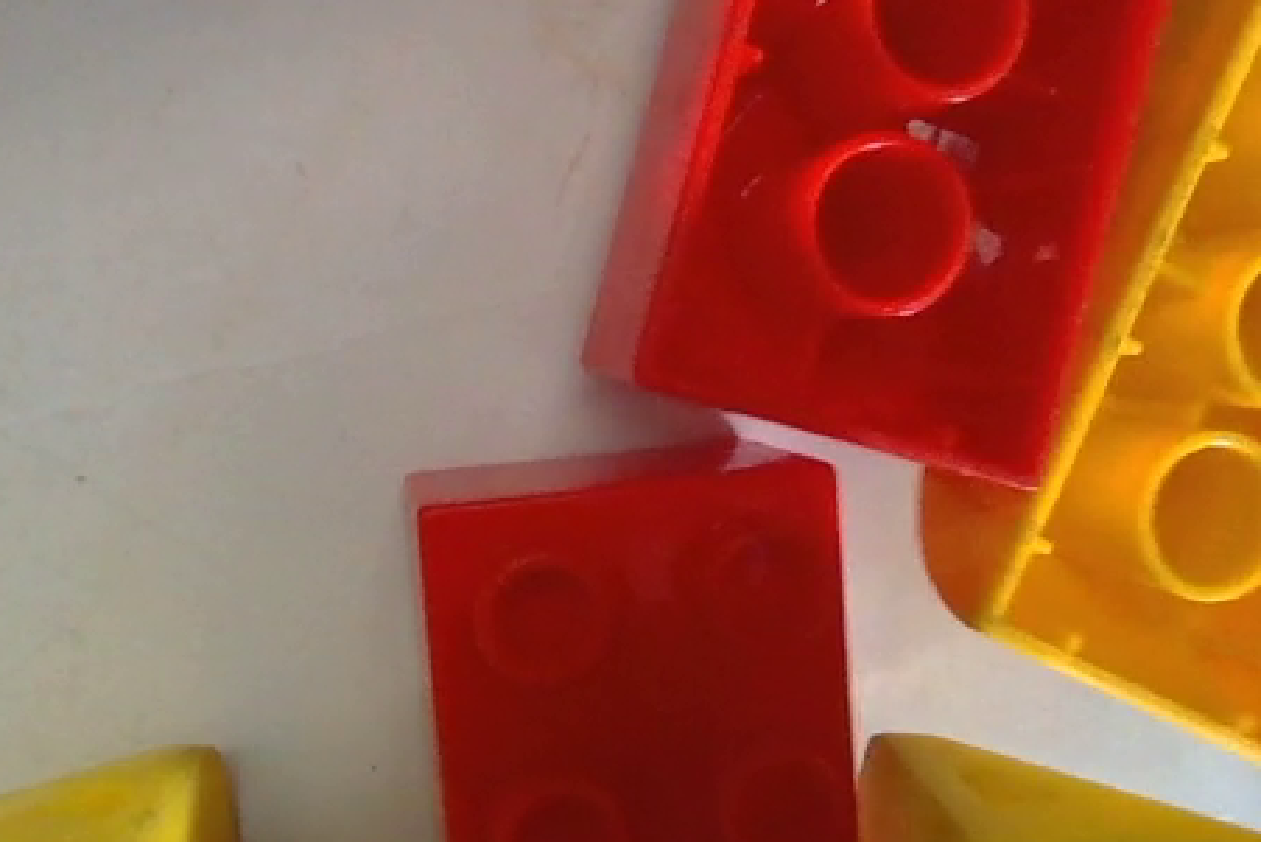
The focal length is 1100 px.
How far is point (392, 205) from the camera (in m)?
0.09
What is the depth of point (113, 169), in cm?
8.9
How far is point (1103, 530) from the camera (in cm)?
8.2
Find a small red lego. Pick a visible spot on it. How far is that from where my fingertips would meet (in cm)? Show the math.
Where the fingertips would meet: pixel (542, 793), depth ≈ 9.4 cm
Small red lego: pixel (641, 751), depth ≈ 7.7 cm
Ahead = object depth - fingertip depth = 7.7 - 9.4 = -1.7 cm
Right of the fingertips ≈ 0.7 cm
Down from the fingertips ≈ -0.9 cm
Total distance = √(ahead² + right² + down²) = √((-1.7)² + 0.7² + (-0.9)²) = 2.0 cm
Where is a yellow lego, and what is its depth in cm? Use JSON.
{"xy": [1237, 440], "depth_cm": 8.2}
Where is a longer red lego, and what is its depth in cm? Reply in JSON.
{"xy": [926, 79], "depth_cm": 7.7}
